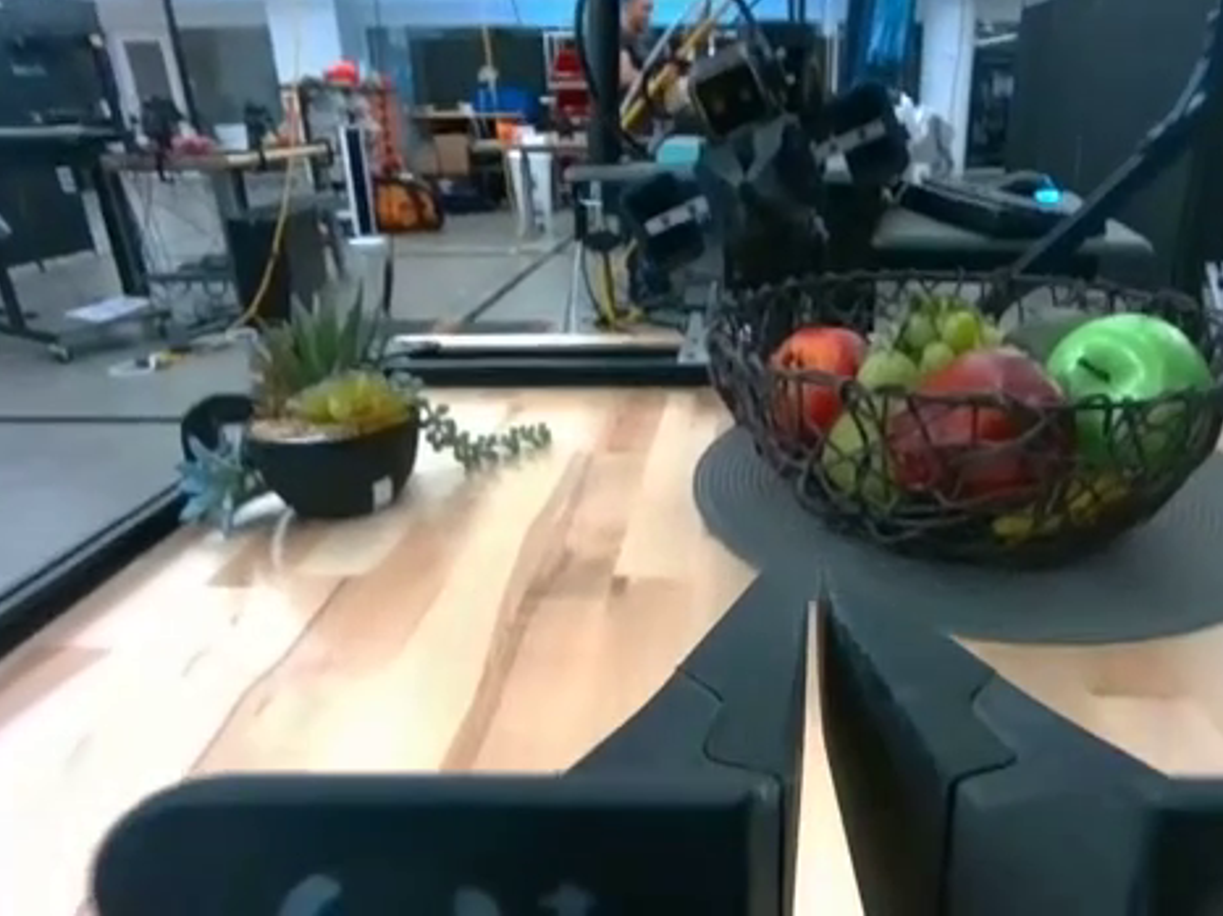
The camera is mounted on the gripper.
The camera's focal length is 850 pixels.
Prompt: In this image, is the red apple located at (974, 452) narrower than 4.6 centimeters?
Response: No

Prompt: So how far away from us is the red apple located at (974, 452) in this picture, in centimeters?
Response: 42.1

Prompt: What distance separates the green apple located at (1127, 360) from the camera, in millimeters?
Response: 442

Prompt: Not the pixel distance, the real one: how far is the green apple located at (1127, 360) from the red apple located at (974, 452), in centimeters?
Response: 10.1

